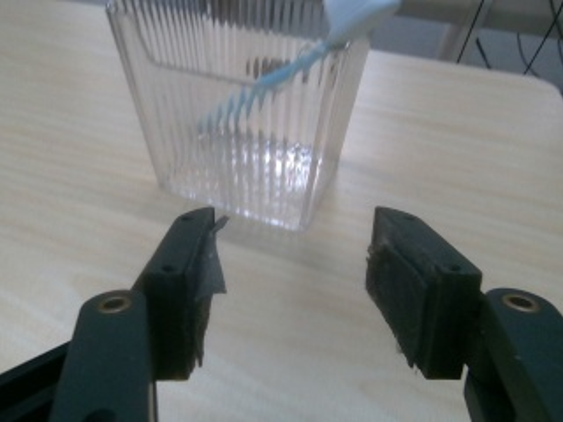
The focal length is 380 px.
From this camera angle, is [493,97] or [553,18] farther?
[553,18]

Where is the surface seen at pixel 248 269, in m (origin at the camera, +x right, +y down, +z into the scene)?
(-0.018, 0.031, 0.202)

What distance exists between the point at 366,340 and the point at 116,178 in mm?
179

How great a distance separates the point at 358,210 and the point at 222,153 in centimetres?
9.1

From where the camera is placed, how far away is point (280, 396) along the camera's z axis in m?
0.160

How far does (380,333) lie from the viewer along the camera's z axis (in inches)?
7.23

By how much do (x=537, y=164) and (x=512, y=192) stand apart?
1.71 inches

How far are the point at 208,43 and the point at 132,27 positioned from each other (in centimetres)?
8.5

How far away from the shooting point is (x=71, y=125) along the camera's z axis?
278 mm

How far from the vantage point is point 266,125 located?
0.176 metres

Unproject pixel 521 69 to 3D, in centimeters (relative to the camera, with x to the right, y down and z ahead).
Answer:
(100.8, -59.7, 165.9)

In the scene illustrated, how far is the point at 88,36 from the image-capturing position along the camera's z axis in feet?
1.267

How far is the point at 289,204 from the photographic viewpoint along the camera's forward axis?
21.1cm

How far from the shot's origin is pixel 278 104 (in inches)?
6.52

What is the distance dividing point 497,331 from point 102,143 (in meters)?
0.269

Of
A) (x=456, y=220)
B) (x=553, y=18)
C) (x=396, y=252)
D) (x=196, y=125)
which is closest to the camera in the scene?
(x=396, y=252)

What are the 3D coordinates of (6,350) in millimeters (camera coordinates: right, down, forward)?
(-123, 63, 162)

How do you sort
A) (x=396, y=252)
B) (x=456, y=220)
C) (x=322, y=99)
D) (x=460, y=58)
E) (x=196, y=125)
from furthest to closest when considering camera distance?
(x=460, y=58), (x=456, y=220), (x=196, y=125), (x=322, y=99), (x=396, y=252)

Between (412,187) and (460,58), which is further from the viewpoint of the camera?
(460,58)

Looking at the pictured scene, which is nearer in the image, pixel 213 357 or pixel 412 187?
pixel 213 357

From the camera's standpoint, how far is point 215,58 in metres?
0.247

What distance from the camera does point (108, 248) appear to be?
20.4 cm

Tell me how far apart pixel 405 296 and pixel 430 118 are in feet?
0.877
